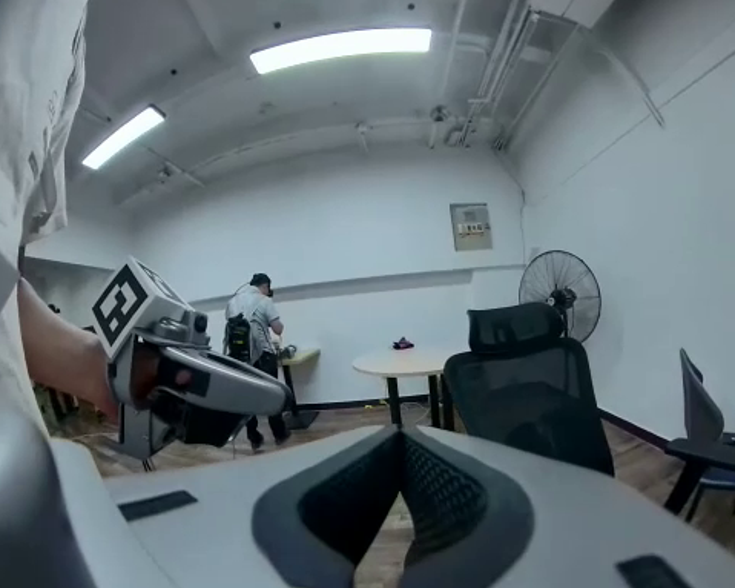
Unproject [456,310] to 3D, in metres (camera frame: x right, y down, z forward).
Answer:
(0.981, 0.180, 2.429)

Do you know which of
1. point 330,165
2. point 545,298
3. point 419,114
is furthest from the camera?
point 330,165

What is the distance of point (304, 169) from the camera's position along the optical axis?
268.4 centimetres

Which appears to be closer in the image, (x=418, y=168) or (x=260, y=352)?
(x=260, y=352)

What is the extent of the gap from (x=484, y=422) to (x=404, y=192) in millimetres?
2519

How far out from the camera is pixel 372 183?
2576 millimetres

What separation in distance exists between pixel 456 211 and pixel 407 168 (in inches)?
30.26

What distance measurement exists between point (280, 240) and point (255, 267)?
1.433ft

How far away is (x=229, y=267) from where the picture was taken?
2739 mm

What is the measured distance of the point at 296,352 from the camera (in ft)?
7.961

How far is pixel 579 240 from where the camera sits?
4.921 ft

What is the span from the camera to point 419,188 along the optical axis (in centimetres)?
251.0

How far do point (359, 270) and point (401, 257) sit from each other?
18.67 inches

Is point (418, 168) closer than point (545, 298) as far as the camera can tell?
No

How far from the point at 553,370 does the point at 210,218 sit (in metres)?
3.709

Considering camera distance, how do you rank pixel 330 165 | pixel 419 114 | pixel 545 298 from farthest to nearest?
pixel 330 165
pixel 419 114
pixel 545 298

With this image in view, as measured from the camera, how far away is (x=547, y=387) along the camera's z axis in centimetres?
53.7

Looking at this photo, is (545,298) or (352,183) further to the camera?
(352,183)

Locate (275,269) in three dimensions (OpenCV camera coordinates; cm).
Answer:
(-106.6, -28.9, 265.8)

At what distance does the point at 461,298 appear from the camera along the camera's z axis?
242.8 cm

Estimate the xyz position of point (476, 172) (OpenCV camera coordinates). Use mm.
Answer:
(1253, -1488, 2436)

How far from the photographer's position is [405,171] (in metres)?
2.540

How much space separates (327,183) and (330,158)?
1.104ft
